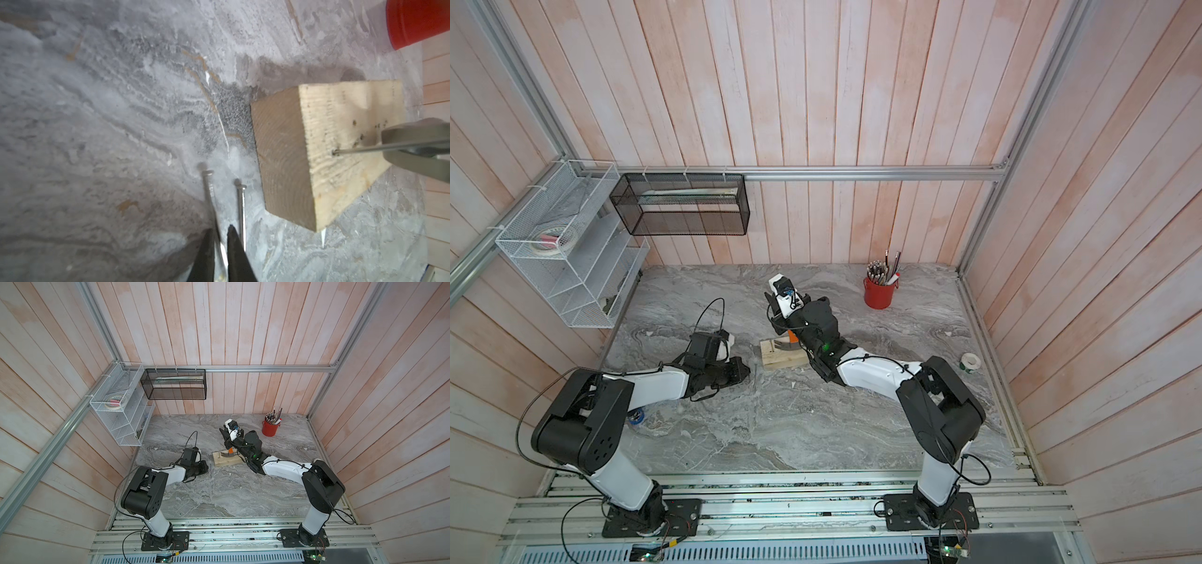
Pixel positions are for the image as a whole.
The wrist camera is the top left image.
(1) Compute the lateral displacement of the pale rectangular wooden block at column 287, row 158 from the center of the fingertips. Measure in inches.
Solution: right by 1.6 in
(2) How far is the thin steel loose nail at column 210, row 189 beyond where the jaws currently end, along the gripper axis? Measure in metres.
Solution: 0.014 m
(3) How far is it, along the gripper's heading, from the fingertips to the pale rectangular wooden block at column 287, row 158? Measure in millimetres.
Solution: 18 mm
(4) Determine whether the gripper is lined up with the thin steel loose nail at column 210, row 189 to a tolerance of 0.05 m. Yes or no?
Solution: yes
